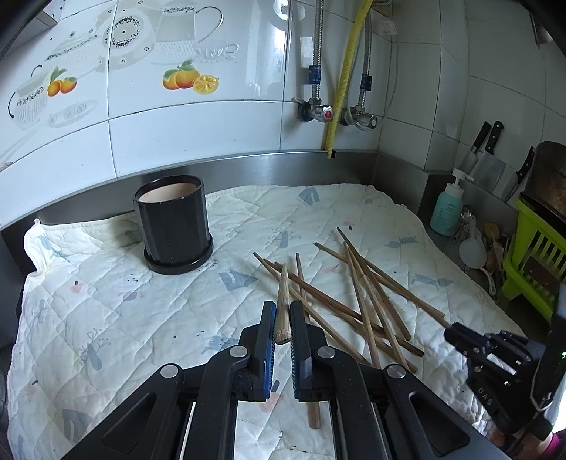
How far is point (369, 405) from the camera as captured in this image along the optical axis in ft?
0.157

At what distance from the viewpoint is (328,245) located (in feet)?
1.217

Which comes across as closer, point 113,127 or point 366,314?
point 366,314

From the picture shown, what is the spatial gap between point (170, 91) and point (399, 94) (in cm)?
55.5

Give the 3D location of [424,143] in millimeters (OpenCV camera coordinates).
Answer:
(359, -228, 468)

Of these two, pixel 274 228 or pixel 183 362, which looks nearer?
pixel 183 362

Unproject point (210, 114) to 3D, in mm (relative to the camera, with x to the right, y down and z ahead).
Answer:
(-130, -211, 358)

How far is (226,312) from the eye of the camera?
0.807 feet

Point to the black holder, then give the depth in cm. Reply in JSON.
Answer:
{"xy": [172, 224], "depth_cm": 26.2}

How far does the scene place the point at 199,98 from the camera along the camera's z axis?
1.092 ft

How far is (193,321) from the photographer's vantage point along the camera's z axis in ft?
0.751

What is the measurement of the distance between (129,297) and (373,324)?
312mm

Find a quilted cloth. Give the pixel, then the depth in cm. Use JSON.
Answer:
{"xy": [100, 324], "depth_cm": 19.7}

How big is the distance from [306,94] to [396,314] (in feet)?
1.453

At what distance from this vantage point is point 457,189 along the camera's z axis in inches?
16.10

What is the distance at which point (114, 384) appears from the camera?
0.459 ft

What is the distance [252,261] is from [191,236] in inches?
3.76

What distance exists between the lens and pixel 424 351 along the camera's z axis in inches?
7.85
